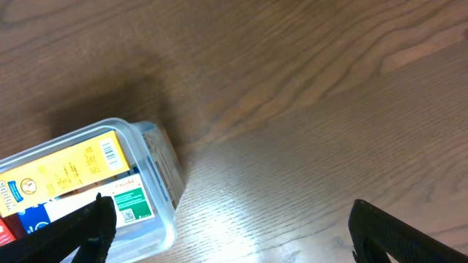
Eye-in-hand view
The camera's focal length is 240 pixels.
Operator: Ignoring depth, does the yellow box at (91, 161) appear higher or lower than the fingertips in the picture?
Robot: higher
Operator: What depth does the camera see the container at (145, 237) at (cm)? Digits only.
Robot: 25.7
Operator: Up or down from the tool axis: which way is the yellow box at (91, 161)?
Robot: down
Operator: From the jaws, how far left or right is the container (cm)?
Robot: left: 9.5
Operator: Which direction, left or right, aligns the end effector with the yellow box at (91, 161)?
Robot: left
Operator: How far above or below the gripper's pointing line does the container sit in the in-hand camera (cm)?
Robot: down: 14.2
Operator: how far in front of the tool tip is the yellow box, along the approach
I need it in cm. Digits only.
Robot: 11.4
